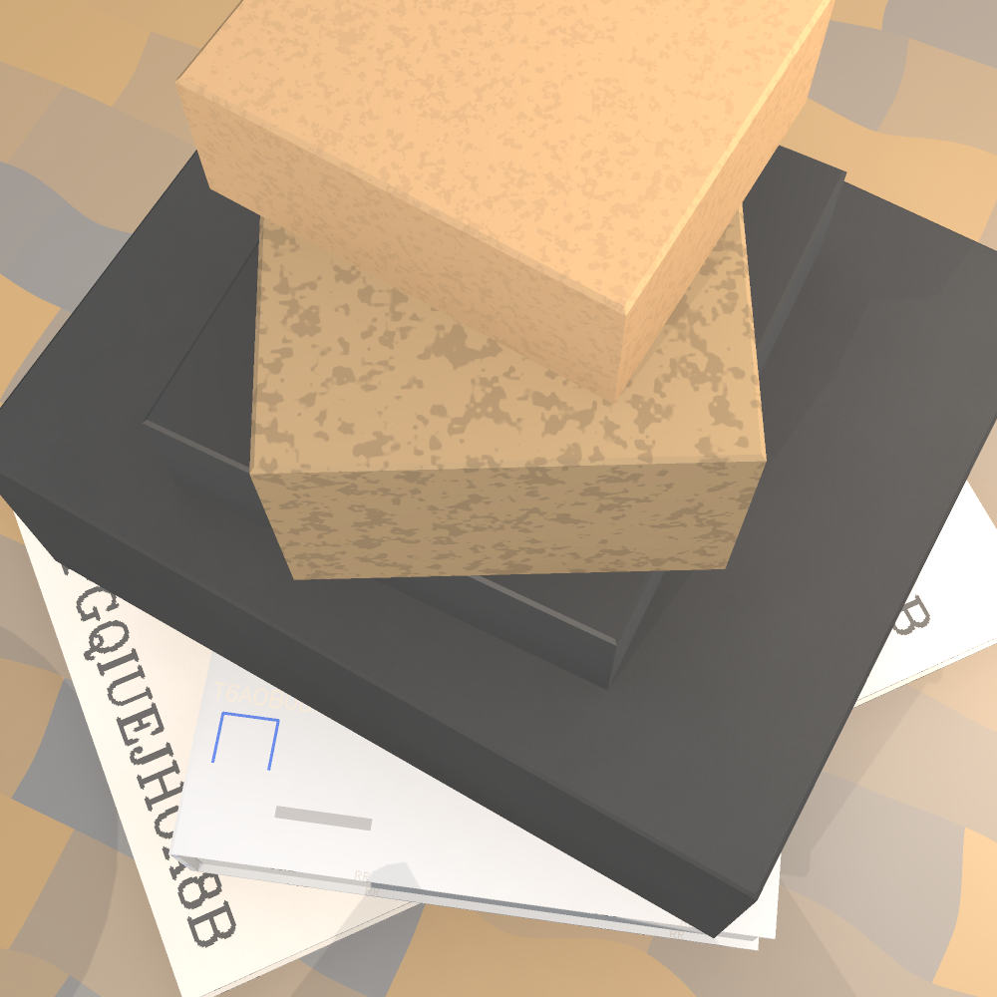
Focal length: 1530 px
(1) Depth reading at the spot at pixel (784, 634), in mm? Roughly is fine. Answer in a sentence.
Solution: That's 309 mm.
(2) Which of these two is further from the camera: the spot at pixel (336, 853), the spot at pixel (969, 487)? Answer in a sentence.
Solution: The spot at pixel (969, 487) sits farther back.
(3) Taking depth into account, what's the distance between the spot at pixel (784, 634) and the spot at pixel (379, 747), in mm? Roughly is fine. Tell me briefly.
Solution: Somewhere around 112 mm.
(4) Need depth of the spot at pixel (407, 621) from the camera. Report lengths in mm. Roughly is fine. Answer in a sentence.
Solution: It's about 310 mm away.
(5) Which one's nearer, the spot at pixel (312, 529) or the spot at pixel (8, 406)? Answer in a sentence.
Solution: It's the spot at pixel (312, 529).
